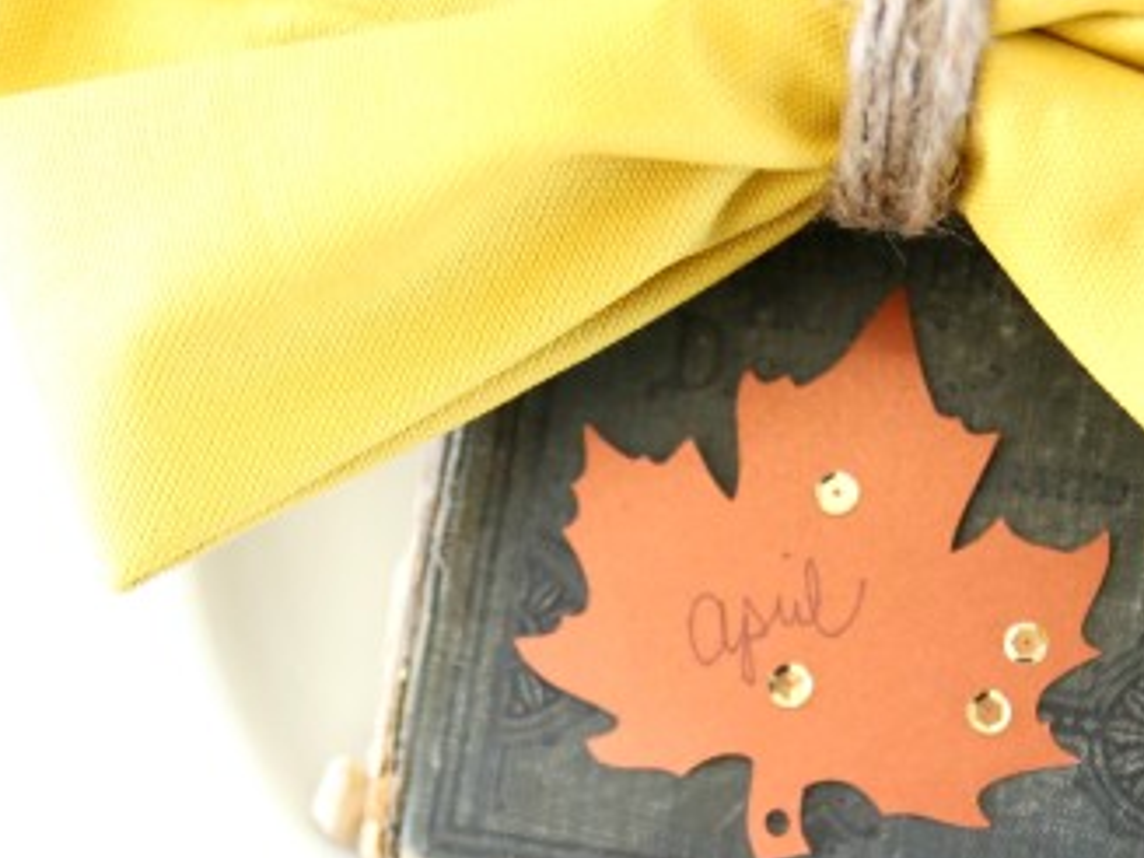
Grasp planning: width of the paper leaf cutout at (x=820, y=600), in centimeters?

7.3 centimeters

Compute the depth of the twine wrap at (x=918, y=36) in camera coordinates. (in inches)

18.2 inches

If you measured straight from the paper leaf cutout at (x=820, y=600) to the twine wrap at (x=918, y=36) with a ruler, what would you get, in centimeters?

7.5 centimeters

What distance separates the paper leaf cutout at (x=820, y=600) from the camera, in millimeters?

498 millimeters

